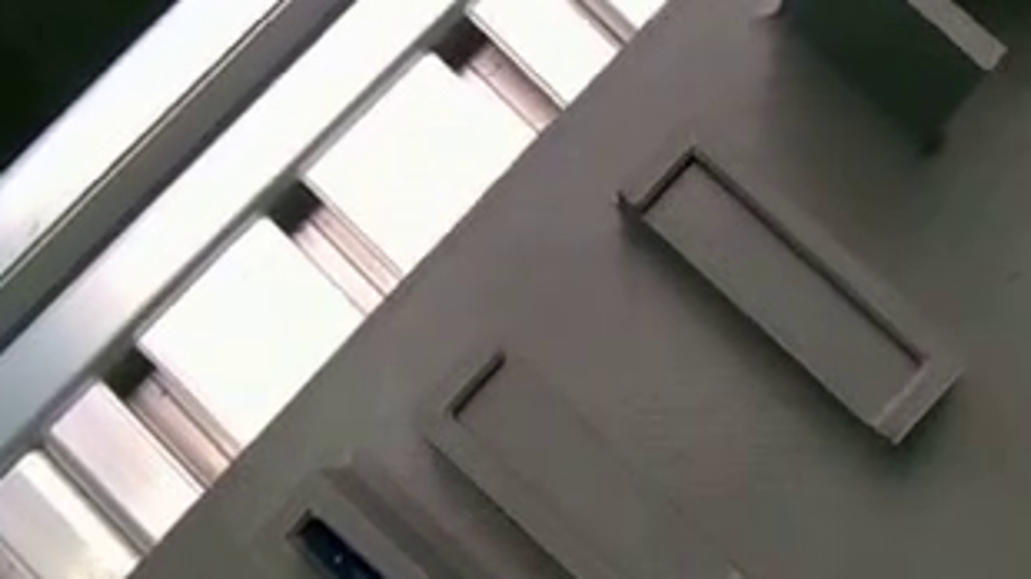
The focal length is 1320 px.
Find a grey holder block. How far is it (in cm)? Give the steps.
Position in the image: (836, 317)
Opposite edges: (659, 161), (932, 404)
Span in the image = sqrt((932 - 659)**2 + (404 - 161)**2) = 365 px
True span ~ 5.6 cm
Depth = focal length * true span / span in the image = 1320 * 5.6 / 365 = 20.3 cm
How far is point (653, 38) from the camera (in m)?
0.216
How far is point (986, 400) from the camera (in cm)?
21.1
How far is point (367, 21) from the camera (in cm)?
22.5
